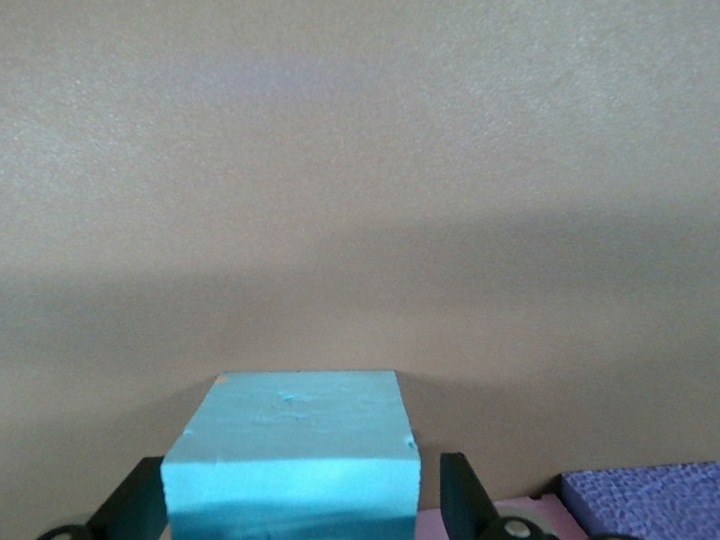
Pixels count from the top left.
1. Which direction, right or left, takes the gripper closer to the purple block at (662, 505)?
right
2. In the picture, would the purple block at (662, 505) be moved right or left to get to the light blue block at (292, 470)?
left
